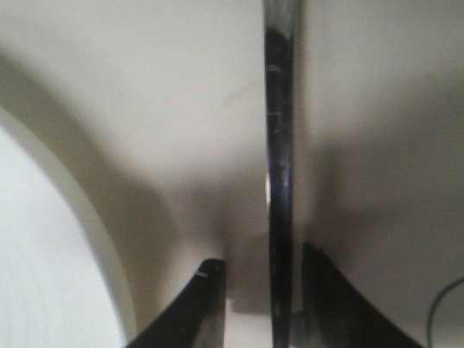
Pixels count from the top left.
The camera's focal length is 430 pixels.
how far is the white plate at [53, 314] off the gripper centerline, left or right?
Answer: Left: 7 centimetres.
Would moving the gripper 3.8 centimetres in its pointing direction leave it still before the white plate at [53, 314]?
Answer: No.
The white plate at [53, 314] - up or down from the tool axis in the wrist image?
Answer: Down.
